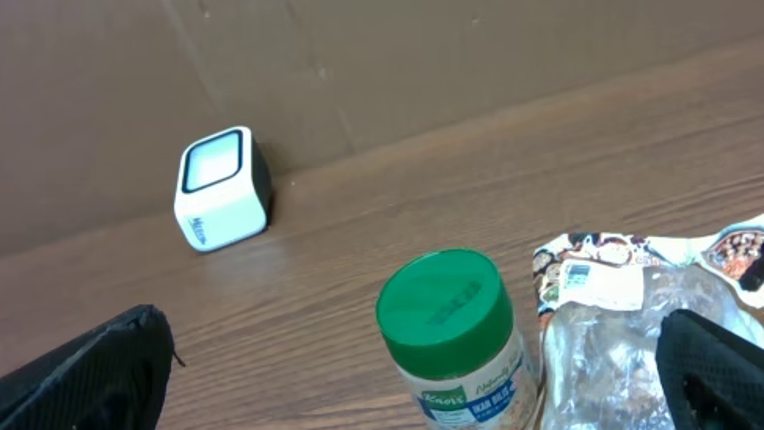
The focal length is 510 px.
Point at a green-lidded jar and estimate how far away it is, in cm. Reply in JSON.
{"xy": [444, 306], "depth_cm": 24.1}
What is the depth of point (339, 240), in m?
0.483
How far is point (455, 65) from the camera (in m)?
0.596
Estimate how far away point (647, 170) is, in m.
0.418
